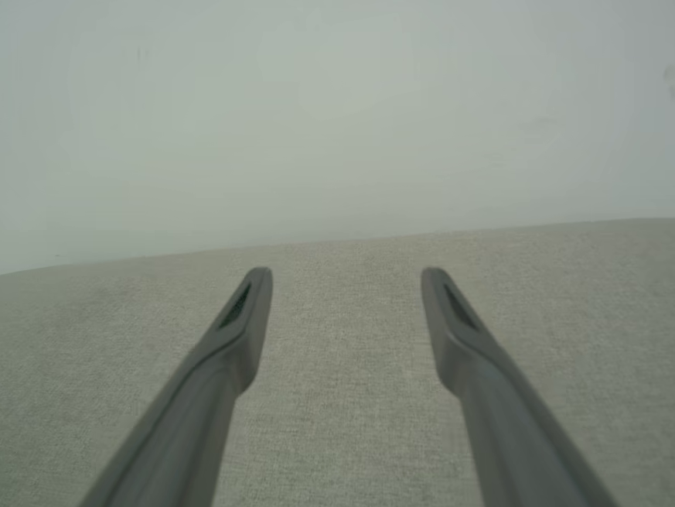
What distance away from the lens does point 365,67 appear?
0.510 metres

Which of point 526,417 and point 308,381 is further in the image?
point 308,381

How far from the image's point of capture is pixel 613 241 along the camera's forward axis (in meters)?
0.368

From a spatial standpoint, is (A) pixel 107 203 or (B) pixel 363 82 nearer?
(B) pixel 363 82

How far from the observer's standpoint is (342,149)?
0.571 meters

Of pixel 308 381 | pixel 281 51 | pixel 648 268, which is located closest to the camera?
pixel 308 381

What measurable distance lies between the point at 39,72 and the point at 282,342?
2.008 feet

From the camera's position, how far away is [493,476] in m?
0.064

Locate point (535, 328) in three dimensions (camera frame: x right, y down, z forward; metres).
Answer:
(0.149, 0.057, 0.281)

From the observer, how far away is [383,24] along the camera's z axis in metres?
0.481

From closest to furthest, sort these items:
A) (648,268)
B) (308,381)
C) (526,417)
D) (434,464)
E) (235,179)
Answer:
1. (526,417)
2. (434,464)
3. (308,381)
4. (648,268)
5. (235,179)

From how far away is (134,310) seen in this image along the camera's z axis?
397mm

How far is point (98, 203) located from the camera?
2.258ft

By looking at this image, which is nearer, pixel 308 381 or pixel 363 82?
pixel 308 381

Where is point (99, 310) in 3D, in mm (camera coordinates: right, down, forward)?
(-262, 62, 411)

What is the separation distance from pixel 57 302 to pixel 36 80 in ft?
1.261

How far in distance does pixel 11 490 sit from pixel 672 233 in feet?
1.977

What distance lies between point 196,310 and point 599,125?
1.846 feet

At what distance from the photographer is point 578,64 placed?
18.53 inches

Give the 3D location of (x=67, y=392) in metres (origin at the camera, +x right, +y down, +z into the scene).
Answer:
(-0.223, 0.115, 0.306)

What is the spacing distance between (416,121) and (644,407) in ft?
1.414

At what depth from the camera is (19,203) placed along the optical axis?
2.347ft

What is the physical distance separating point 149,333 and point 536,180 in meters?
0.544
